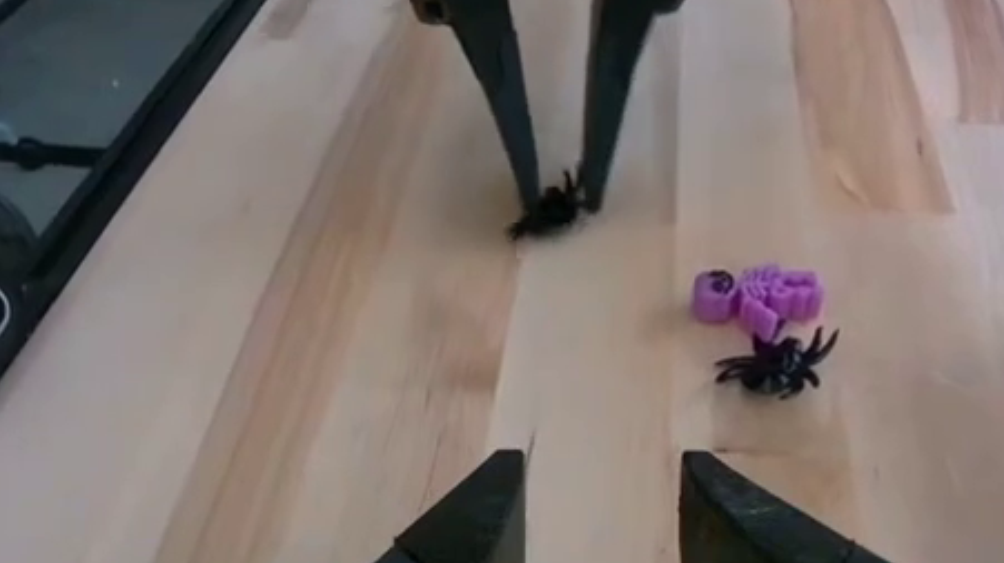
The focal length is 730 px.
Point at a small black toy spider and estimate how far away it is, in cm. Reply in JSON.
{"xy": [771, 372], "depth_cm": 18.8}
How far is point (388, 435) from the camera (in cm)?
18.6
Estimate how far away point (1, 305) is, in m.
0.20
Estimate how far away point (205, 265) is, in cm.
22.6
